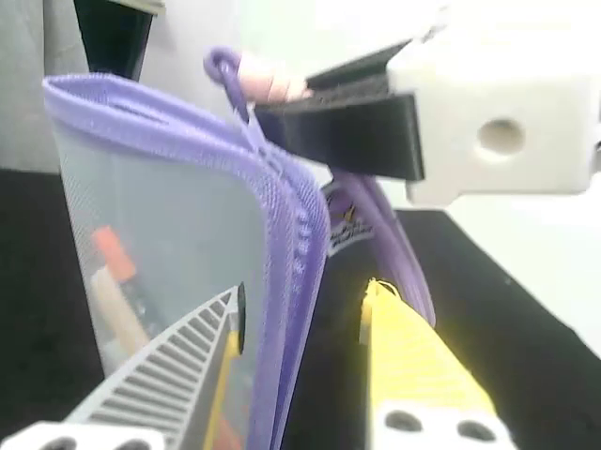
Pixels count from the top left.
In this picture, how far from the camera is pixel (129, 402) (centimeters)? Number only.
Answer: 8.1
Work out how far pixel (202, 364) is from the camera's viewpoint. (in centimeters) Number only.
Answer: 9.6
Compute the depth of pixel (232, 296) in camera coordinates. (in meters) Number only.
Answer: 0.125
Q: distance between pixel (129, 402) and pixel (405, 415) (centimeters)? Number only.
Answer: 5.1
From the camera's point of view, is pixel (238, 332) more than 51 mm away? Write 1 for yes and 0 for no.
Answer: 1
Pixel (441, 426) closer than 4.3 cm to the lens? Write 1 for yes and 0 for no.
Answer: 0
